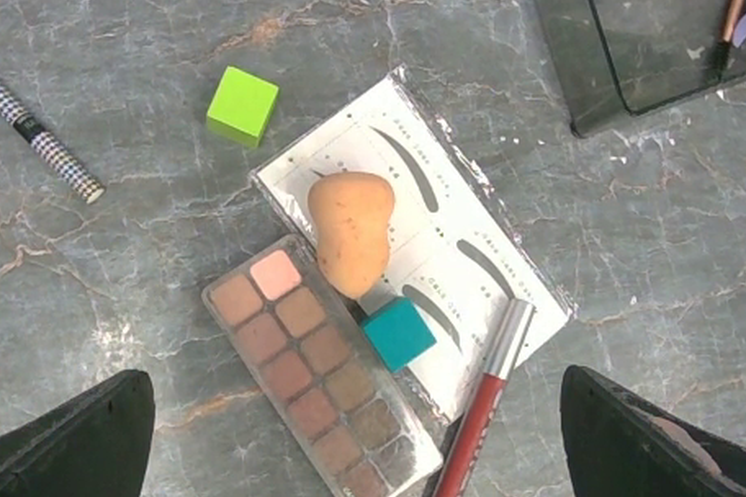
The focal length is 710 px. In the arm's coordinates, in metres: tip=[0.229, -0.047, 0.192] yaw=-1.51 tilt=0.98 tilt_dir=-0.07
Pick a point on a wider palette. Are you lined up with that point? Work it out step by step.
Wider palette: at (282, 314)
Going straight down, the gripper lands at: (283, 370)
Error right in the picture ≈ 0.000 m
Error up in the picture ≈ 0.026 m
Picture right, in the arm's axes = (cos(yaw), sin(yaw)) = (cos(-1.51), sin(-1.51)) = (0.061, -0.998)
Picture up, in the arm's axes = (-sin(yaw), cos(yaw)) = (0.998, 0.061)
Move = error right × picture right + error up × picture up = 0.000 × (0.061, -0.998) + 0.026 × (0.998, 0.061) = (0.026, 0.002) m
Target = tip + move = (0.229, -0.047) + (0.026, 0.002) = (0.255, -0.045) m
Length of the move = √(0.026² + 0.002²) = 0.026 m
Lined up (within 0.02 m)? 0.026 ≥ 0.02, so no
